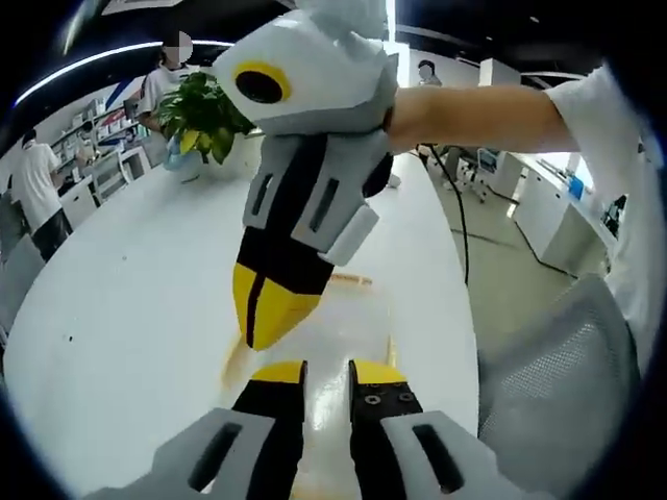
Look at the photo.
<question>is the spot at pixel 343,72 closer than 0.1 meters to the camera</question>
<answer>Yep</answer>
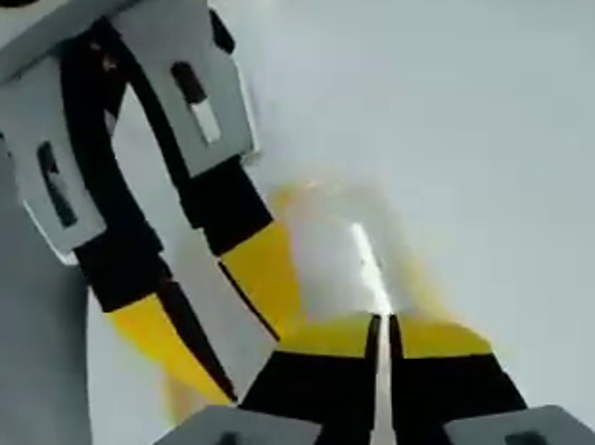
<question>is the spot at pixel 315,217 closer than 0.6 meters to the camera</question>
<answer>Yep</answer>
